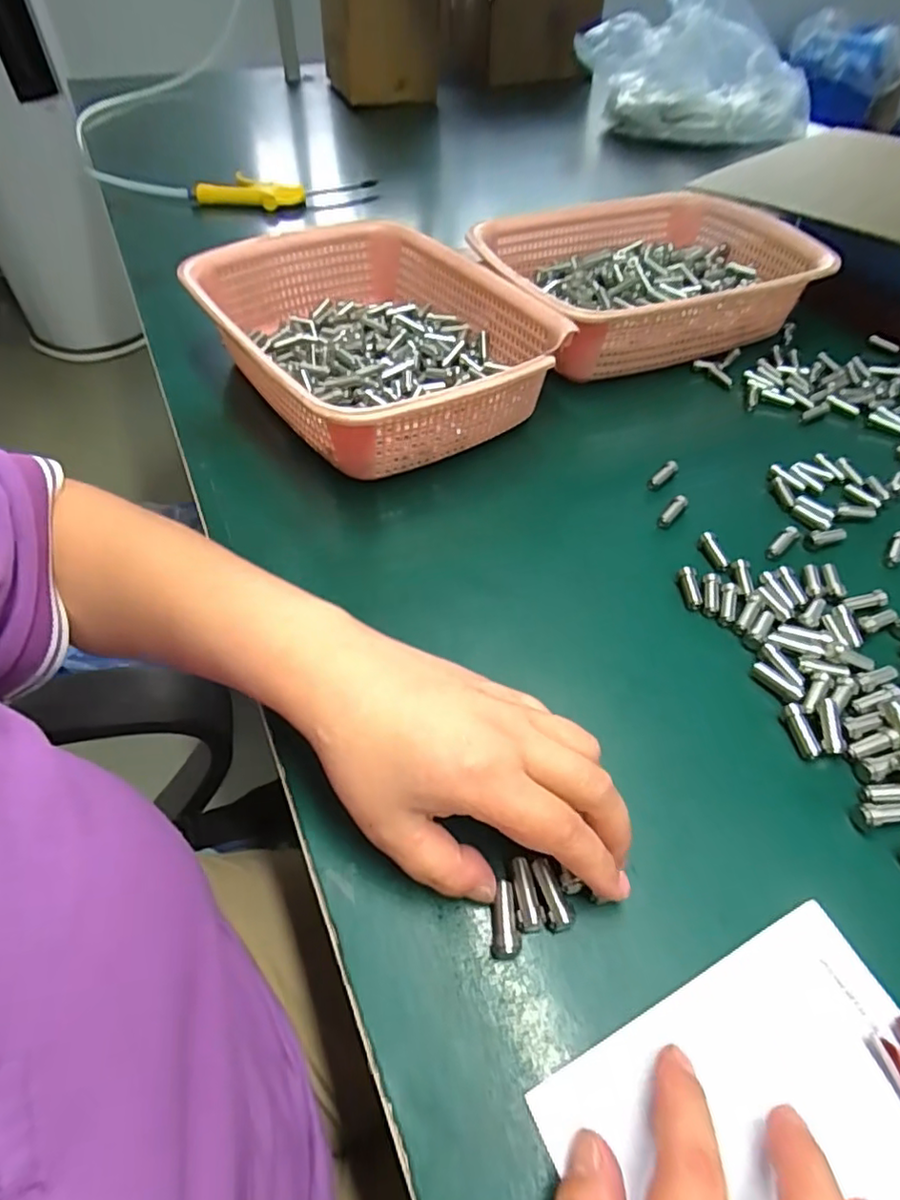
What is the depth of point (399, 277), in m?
0.447
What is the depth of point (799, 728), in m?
0.298
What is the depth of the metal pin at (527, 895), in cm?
24.9
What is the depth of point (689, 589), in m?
0.358
